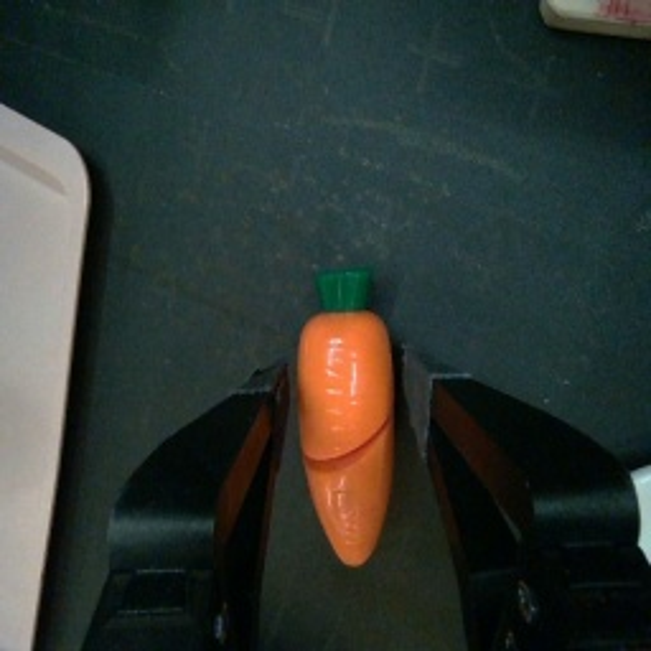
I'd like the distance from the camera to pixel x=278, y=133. Looks like 158 millimetres.
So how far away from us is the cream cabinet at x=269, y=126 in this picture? I can't tell, because I don't see any cream cabinet.
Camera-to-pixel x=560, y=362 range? I'd estimate 140 millimetres.
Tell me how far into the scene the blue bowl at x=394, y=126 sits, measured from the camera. The camera can't see the blue bowl from here.
